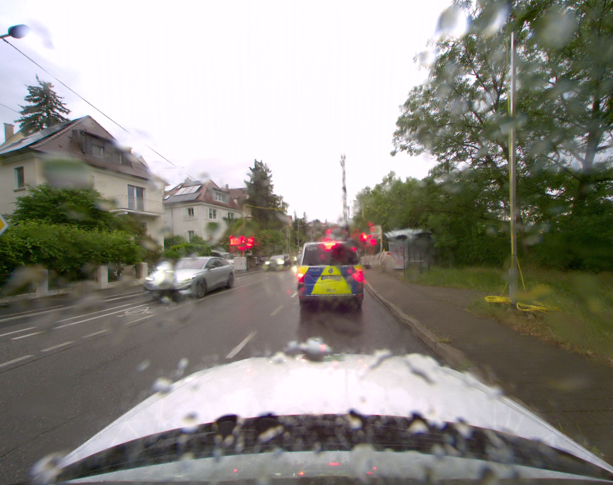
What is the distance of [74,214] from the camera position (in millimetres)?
14500

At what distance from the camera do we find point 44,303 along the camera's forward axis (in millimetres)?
9236

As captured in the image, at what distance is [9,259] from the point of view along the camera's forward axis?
9040 millimetres

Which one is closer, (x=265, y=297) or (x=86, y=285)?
(x=265, y=297)

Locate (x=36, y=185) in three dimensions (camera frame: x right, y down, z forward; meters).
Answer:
(-16.79, -3.47, 17.47)

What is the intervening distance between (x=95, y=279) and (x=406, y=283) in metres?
14.1

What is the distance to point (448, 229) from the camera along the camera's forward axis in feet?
61.6

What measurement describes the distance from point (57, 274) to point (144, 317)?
7.28 m

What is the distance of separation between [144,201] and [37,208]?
916 centimetres

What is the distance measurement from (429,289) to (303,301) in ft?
18.2

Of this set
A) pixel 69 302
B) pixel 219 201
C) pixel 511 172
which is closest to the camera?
pixel 511 172

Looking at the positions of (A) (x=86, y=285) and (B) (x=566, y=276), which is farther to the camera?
(A) (x=86, y=285)

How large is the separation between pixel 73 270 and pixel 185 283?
5.44m

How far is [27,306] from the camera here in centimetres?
822

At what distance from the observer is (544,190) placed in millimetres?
12948

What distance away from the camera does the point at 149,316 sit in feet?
22.5

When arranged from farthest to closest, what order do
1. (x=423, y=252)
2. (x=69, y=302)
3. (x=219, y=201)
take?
(x=219, y=201) → (x=423, y=252) → (x=69, y=302)

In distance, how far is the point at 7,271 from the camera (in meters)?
9.33

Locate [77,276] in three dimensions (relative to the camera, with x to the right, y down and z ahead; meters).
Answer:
(-9.56, 1.41, 11.43)

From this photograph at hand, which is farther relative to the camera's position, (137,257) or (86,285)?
(137,257)

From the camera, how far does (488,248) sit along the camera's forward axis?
14467mm

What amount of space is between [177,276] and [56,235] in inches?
203

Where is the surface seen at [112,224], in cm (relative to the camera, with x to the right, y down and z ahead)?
(-1153, -99, 1636)
